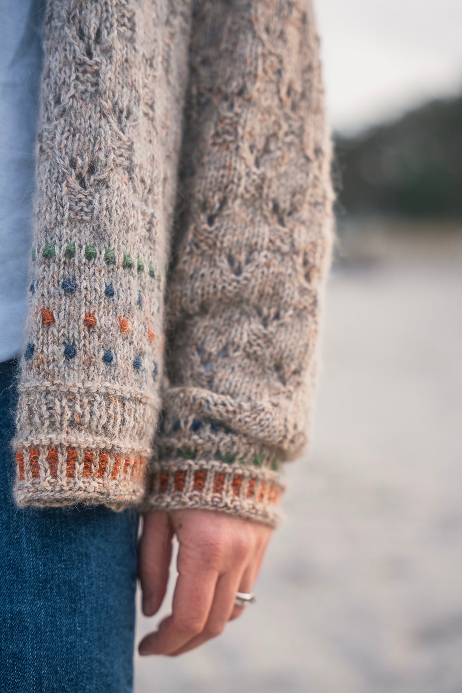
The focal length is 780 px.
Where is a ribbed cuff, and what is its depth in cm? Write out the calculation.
Location: (215, 488)
Edges: (149, 481), (279, 495)
Size in pixels = sqrt((279 - 149)**2 + (495 - 481)**2) = 131 px
True size ~ 9.5 cm
Distance = focal length * true size / size in pixels = 780 * 9.5 / 131 = 56.6 cm
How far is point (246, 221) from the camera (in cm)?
59.5
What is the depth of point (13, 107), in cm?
54.0
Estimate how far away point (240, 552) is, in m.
0.57
